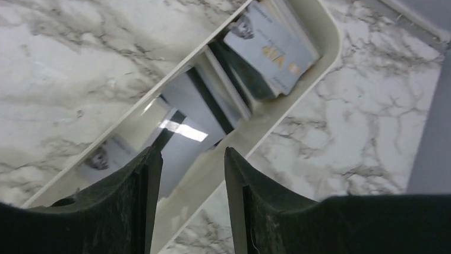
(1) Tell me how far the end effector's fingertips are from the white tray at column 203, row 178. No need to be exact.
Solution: Approximately 14cm.
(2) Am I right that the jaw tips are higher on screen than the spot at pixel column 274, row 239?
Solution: Yes.
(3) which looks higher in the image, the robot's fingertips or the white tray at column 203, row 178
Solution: The robot's fingertips.
